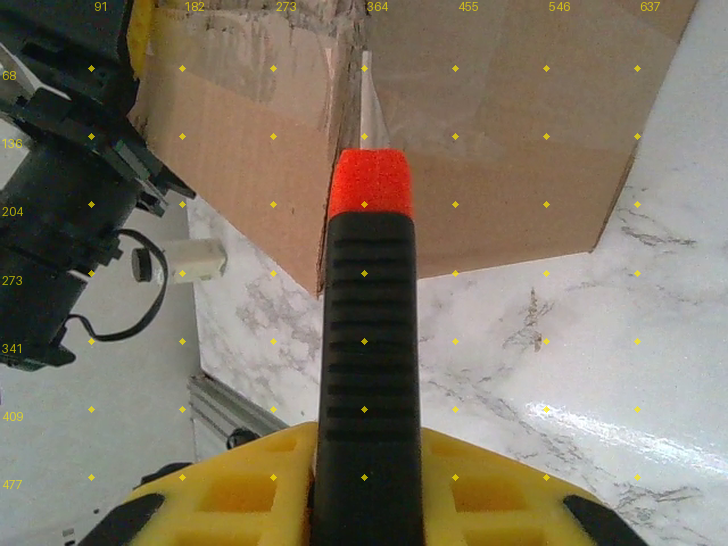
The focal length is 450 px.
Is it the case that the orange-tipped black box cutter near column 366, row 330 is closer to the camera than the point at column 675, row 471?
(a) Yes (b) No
a
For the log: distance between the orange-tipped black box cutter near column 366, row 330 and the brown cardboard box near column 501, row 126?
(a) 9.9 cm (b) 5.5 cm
a
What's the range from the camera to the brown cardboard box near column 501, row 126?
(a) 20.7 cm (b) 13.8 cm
b
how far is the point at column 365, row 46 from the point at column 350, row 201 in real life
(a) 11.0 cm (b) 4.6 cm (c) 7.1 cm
b
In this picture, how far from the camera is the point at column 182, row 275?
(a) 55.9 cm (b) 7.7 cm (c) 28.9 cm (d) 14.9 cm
a
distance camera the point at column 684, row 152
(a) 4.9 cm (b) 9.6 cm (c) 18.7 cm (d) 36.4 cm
c
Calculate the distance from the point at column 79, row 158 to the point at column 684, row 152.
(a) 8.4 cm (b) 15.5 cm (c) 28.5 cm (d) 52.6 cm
c
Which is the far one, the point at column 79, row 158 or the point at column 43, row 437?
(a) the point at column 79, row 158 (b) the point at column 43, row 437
b
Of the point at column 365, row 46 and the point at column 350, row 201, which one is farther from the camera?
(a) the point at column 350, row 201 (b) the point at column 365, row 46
b
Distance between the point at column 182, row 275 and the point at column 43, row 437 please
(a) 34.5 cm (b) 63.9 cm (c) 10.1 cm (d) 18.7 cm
a
